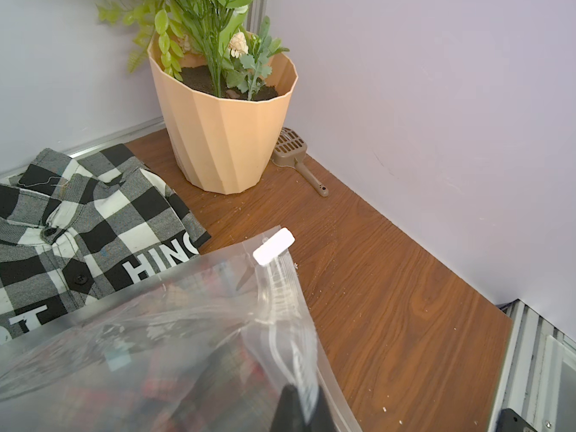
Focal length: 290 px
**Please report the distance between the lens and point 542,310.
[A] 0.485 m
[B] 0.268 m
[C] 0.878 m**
[A] 0.485 m

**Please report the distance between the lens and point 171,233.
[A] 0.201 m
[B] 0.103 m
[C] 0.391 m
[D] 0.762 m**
[C] 0.391 m

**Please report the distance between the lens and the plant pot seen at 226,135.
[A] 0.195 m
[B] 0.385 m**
[B] 0.385 m

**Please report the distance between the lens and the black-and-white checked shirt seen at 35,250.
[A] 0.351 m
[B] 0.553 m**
[A] 0.351 m

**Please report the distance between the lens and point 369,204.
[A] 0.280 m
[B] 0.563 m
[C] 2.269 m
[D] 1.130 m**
[B] 0.563 m

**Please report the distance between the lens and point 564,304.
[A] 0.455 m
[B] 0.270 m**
[A] 0.455 m

